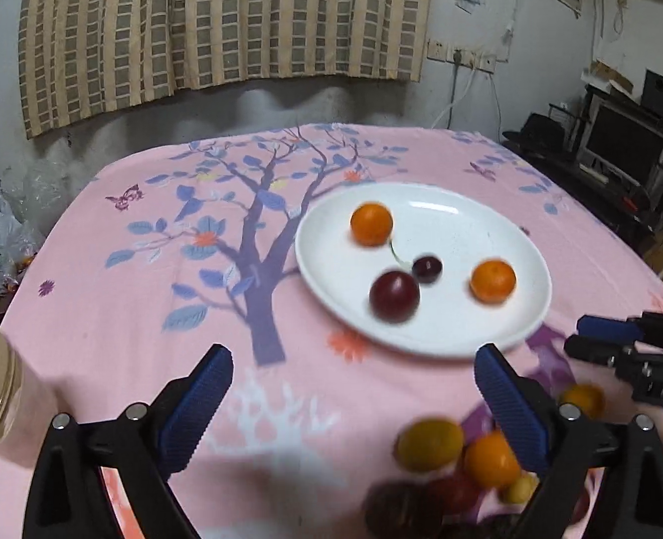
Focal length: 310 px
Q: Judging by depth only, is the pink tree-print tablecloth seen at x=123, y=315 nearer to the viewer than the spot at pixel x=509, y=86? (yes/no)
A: Yes.
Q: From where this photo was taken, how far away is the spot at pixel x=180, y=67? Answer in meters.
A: 0.670
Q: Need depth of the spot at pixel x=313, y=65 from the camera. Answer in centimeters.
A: 81.4
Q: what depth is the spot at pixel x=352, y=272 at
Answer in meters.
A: 0.289
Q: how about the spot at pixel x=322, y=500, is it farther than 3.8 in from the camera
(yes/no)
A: Yes.
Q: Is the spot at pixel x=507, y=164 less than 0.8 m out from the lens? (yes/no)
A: Yes.
